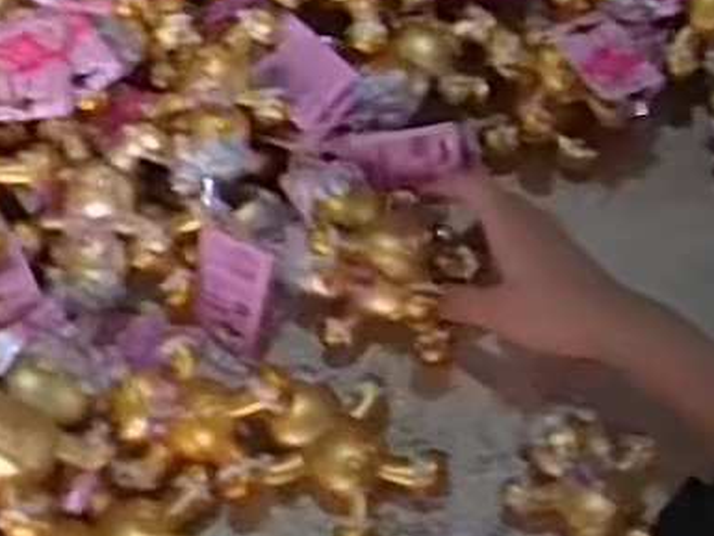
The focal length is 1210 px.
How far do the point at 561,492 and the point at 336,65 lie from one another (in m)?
0.276

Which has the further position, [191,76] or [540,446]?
[191,76]

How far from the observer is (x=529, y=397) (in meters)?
0.639

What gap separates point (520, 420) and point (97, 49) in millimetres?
305

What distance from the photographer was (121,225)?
665 millimetres

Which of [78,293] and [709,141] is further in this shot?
[709,141]

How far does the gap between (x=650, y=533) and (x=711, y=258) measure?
0.222 metres

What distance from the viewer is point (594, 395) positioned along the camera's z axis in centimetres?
60.2

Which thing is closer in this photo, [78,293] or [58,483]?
[58,483]

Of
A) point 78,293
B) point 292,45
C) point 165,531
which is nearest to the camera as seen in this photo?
point 165,531

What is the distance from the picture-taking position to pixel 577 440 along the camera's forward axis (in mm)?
603

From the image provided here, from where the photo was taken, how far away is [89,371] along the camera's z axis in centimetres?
62.0

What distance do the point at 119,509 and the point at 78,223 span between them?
0.163 metres

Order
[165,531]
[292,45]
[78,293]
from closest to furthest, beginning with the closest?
[165,531]
[78,293]
[292,45]

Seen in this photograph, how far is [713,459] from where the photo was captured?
562mm

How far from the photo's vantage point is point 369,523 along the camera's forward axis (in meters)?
0.599

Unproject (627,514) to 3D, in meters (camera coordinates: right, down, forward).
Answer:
(0.137, 0.125, 0.600)

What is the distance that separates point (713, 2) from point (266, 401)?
0.376 metres

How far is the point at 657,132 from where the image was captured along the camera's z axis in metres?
0.759

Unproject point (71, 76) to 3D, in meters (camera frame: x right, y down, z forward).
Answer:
(-0.153, -0.102, 0.667)

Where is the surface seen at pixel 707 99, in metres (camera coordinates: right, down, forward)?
(0.215, -0.104, 0.737)

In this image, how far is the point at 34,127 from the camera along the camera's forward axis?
680 millimetres

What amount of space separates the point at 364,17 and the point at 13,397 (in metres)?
0.302
